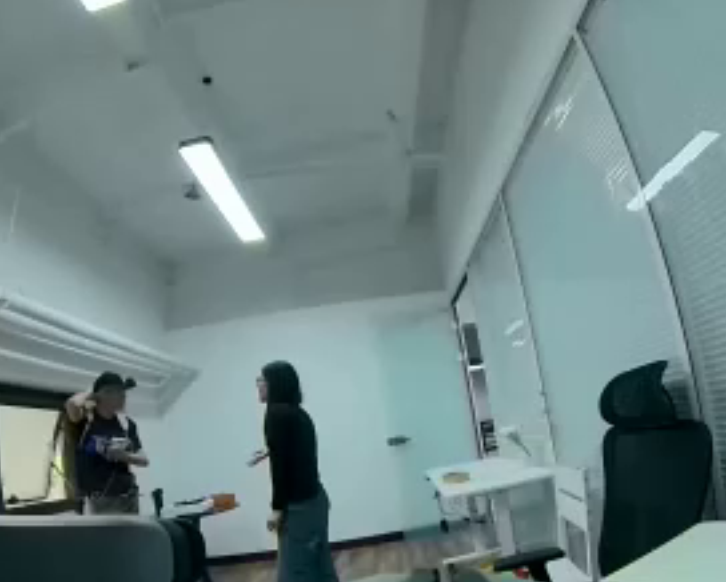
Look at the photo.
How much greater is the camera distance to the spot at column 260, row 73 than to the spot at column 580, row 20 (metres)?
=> about 1.34 meters
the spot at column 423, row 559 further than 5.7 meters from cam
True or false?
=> false
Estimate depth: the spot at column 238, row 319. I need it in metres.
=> about 4.26 meters
